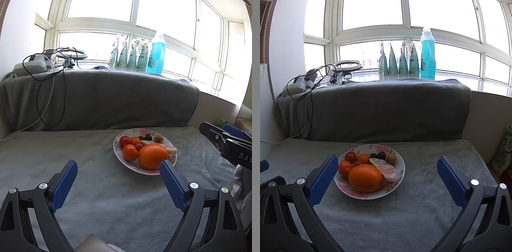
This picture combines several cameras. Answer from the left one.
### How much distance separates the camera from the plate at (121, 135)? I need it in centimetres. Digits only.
35.0

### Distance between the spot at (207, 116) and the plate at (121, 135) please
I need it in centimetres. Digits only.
59.4

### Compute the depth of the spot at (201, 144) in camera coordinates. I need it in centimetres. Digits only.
42.0

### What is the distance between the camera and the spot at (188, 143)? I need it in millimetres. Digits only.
413

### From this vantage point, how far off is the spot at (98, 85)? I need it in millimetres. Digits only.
346

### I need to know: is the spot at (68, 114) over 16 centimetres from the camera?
Yes

